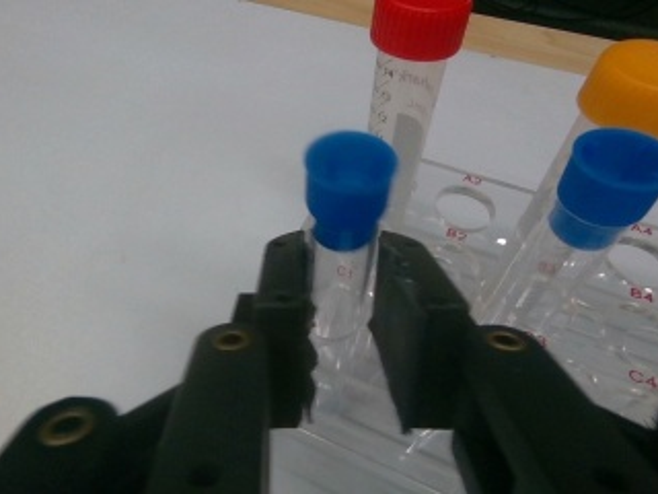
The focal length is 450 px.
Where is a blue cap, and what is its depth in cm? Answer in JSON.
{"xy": [350, 161], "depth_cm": 7.0}
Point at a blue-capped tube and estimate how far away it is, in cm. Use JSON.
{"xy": [624, 165], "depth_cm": 7.7}
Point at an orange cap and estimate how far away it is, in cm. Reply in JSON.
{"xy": [650, 83], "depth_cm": 8.4}
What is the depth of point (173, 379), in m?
0.174
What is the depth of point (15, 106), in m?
0.279
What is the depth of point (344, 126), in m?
0.264
